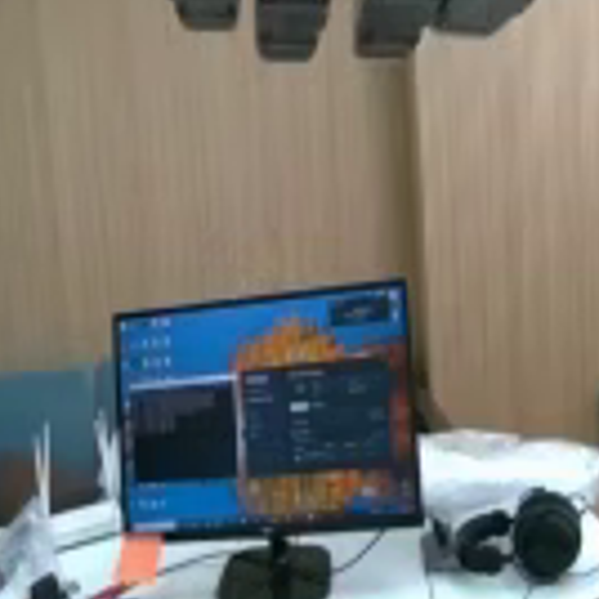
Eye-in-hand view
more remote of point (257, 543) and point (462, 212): point (462, 212)
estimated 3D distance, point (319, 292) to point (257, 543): 0.43 meters
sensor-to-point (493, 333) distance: 2.58 meters
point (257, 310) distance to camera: 1.11 meters
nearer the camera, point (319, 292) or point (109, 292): point (319, 292)
